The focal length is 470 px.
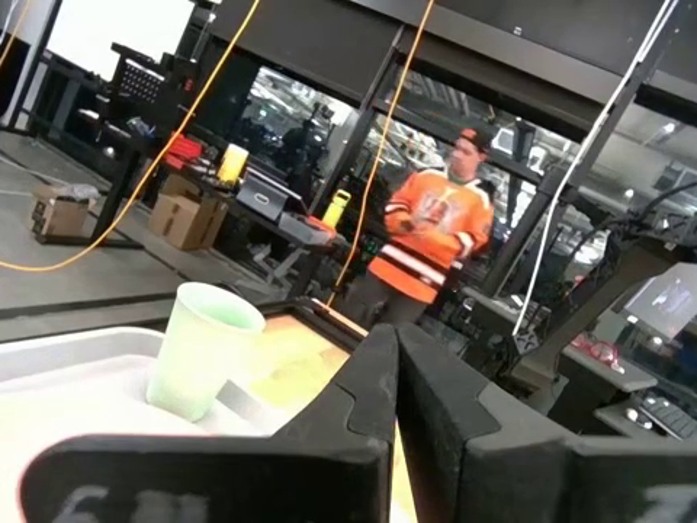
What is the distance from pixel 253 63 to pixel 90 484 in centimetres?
384.9

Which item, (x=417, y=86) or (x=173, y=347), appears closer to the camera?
(x=173, y=347)

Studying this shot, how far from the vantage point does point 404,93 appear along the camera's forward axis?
10.740 ft

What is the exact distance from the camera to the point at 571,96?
9.127ft

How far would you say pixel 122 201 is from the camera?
104.16 inches

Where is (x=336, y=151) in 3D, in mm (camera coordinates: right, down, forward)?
(-93, -808, 3481)

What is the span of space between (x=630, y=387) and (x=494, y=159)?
2.336 m

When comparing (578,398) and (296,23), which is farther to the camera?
(296,23)

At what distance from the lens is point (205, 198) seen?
3336mm

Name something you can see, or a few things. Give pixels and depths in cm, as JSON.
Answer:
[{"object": "cup", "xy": [205, 349], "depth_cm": 39.2}]

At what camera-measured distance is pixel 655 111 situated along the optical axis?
294.4cm

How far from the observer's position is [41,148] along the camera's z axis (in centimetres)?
360.9

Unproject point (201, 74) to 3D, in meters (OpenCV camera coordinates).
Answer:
(-0.686, -0.866, 2.179)

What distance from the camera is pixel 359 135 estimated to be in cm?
328.2

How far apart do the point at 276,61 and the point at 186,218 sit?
1271mm

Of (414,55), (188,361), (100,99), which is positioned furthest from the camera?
(414,55)

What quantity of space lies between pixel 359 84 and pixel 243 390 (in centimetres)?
309.5

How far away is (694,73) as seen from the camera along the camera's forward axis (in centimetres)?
252.4
